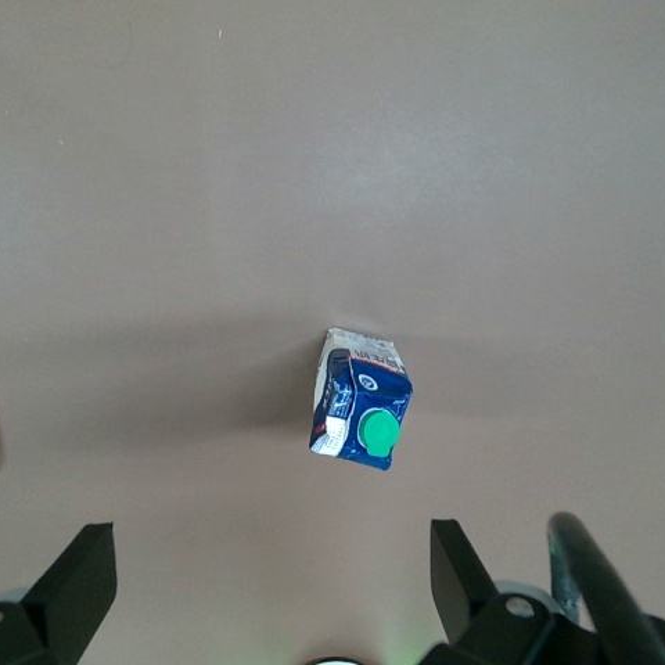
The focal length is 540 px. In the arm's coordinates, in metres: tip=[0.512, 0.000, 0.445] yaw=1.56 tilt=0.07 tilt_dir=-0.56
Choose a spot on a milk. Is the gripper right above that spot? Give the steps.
Milk: at (360, 403)
Spot straight below the gripper: (308, 318)
Error right in the image ≈ 0.045 m
Error up in the image ≈ -0.039 m
Image right, in the arm's axes = (cos(yaw), sin(yaw)) = (cos(1.56), sin(1.56)) = (0.011, 1.000)
Image up, in the arm's axes = (-sin(yaw), cos(yaw)) = (-1.000, 0.011)
Move = error right × image right + error up × image up = 0.045 × (0.011, 1.000) + (-0.039) × (-1.000, 0.011) = (0.039, 0.045) m
Target = tip + move = (0.512, 0.000) + (0.039, 0.045) = (0.551, 0.045) m
Distance to move = √(0.039² + 0.045²) = 0.060 m
Lined up (within 0.02 m)? 0.060 ≥ 0.02, so no
